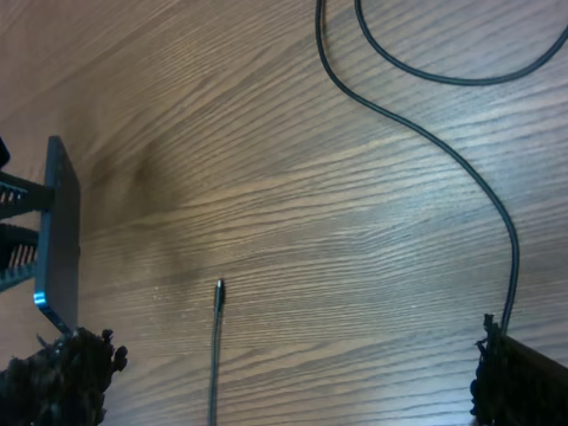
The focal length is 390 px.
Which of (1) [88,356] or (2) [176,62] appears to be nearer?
(1) [88,356]

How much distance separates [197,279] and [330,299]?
0.154 m

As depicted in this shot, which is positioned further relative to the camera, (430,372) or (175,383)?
(175,383)

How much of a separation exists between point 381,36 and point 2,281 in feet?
1.251

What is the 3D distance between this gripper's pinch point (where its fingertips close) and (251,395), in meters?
0.336

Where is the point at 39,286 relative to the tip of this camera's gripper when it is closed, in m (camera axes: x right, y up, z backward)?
(-0.167, -0.015, -0.167)

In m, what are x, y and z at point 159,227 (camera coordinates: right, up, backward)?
(-0.142, -0.017, -0.443)

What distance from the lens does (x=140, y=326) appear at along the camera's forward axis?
0.463m

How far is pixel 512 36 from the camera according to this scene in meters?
0.273

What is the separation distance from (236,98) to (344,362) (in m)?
0.273

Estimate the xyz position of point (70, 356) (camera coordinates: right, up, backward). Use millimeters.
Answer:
(-44, -30, -80)

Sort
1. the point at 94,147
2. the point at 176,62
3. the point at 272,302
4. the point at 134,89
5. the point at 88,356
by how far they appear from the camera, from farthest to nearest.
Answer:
1. the point at 94,147
2. the point at 134,89
3. the point at 176,62
4. the point at 272,302
5. the point at 88,356

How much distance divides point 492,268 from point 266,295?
20.2 cm

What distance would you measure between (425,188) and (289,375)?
21.7cm

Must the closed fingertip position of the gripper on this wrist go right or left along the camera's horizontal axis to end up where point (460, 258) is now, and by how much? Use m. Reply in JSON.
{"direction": "right", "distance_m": 0.135}

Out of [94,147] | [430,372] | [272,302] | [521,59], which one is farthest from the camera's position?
[94,147]

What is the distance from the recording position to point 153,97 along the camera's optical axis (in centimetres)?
44.0

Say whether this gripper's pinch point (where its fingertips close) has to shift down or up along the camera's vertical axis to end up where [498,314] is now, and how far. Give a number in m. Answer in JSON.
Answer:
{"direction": "down", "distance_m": 0.042}

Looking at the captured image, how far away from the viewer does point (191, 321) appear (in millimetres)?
426

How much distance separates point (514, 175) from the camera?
0.905 ft

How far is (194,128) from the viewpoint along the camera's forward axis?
0.413 meters

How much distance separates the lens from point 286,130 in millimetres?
362

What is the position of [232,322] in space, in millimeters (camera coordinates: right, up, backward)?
(-53, -113, -400)

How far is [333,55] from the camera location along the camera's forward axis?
33.8cm

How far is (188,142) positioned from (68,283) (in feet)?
0.602

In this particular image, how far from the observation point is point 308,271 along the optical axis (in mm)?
357

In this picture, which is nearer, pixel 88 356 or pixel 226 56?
pixel 88 356
